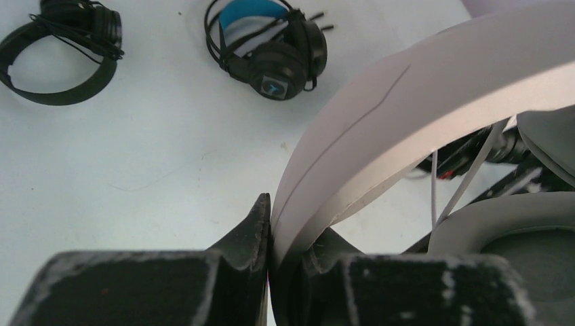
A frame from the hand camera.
[request] For my lab report, what is the width of the earcup located at (276, 66)?
[reply] Around 9.0 cm across.
[request] Of the blue headband and the small all-black headphones located at (78, 20), which one is farther from the camera?
[reply] The blue headband is farther.
